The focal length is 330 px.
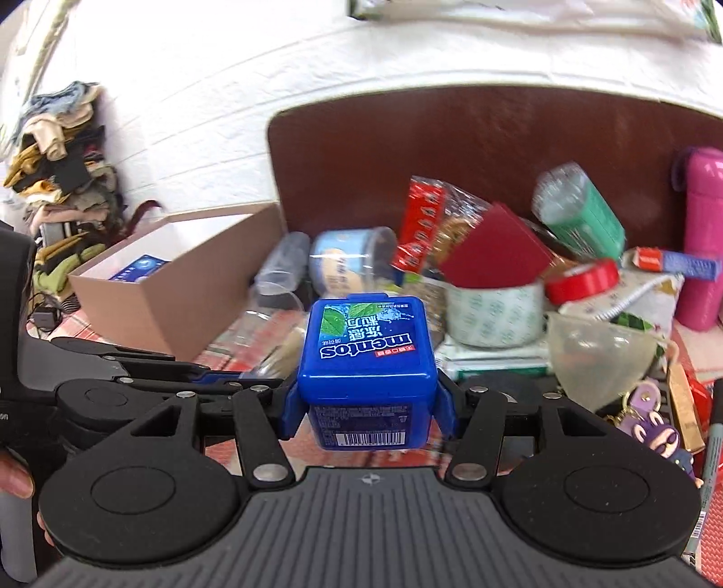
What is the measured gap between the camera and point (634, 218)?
29.3 centimetres

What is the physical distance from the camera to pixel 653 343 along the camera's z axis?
163mm

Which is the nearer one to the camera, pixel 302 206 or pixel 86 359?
pixel 86 359

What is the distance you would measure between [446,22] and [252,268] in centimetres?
40.9

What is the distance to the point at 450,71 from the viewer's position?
321 millimetres

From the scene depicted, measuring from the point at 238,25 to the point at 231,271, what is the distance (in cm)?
37.4

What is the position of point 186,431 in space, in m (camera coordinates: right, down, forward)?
(-0.043, 0.033, 0.066)

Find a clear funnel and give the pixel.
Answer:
(596,352)

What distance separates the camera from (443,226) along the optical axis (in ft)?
1.11

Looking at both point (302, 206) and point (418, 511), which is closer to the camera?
point (418, 511)

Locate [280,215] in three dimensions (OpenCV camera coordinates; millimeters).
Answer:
(-139, -118, 501)

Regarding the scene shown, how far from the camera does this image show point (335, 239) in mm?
394

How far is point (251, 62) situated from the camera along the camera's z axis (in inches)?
15.22

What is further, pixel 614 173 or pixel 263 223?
pixel 263 223

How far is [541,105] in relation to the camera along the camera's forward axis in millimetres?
284

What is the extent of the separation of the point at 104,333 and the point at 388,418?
53.9 centimetres

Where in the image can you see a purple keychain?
[650, 424]

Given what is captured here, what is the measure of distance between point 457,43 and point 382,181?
19.7cm

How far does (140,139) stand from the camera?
1.749 feet
